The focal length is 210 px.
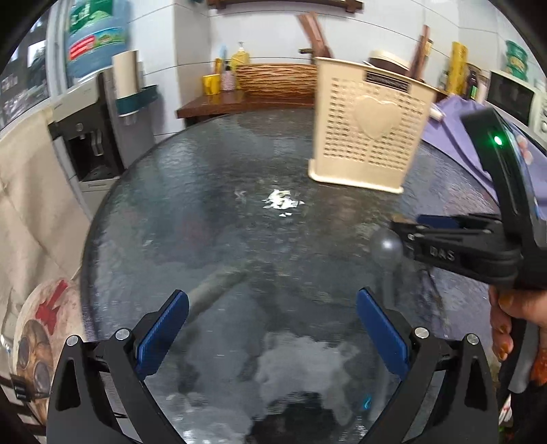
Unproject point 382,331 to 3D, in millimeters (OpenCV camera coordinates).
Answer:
(48, 45, 75)

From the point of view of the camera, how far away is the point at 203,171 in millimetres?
283

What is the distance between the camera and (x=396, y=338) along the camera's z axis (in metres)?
0.063

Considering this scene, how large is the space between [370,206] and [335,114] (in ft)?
0.371

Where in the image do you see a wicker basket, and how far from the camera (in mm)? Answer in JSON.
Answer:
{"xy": [277, 80], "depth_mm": 585}

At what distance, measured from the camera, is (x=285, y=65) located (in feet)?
1.776

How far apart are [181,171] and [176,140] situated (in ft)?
0.528

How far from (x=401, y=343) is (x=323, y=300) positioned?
0.298 ft

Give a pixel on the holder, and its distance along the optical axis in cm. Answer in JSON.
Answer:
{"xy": [369, 129], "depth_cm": 19.6}

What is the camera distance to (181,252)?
0.180 metres

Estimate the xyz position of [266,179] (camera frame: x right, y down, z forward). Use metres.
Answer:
(-0.008, -0.065, 0.266)

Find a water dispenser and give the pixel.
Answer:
(92, 136)

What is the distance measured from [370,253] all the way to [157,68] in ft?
3.045

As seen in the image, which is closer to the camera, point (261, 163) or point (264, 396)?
point (264, 396)

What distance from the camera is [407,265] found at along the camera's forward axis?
16.8 centimetres

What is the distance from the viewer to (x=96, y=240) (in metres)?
0.187

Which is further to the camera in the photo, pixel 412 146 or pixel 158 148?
pixel 158 148

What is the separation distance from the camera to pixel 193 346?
12.2cm

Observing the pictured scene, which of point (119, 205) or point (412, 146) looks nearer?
point (412, 146)

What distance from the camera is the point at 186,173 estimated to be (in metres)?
0.281
